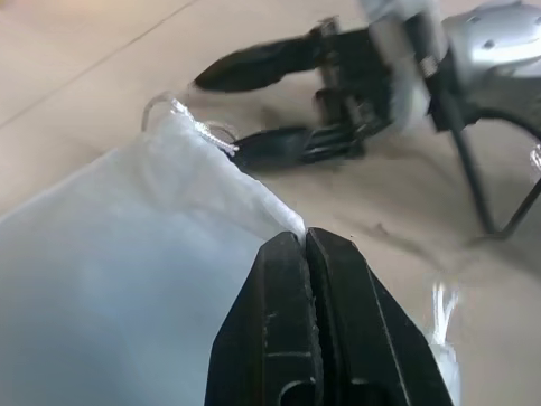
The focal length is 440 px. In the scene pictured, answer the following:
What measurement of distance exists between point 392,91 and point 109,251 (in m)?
0.16

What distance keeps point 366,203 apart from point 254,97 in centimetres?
10.4

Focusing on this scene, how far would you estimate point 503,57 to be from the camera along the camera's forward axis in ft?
0.73

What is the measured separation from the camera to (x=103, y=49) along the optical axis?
0.967ft

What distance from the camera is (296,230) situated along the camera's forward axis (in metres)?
0.10

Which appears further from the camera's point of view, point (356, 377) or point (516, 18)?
point (516, 18)

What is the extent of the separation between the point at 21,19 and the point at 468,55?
0.28m

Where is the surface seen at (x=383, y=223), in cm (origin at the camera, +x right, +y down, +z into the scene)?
(6.4, 1.2, 25.2)

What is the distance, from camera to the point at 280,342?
6.1cm

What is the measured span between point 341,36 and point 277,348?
224mm

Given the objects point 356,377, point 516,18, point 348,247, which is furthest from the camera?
point 516,18

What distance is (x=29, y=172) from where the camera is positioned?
0.22 metres

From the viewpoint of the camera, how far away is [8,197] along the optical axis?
0.21 m

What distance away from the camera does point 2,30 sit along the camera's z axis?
0.28m

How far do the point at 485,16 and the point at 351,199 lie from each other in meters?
0.12

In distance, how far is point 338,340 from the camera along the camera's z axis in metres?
0.06

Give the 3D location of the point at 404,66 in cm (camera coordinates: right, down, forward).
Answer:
(6.7, -6.9, 22.5)

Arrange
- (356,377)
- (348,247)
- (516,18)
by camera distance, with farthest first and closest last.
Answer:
(516,18), (348,247), (356,377)

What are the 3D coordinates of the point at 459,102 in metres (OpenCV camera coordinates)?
(0.100, -0.053, 0.236)

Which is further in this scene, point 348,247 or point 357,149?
point 357,149

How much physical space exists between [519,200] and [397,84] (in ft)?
0.41

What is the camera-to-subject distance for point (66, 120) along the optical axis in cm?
25.1

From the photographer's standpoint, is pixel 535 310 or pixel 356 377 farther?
pixel 535 310
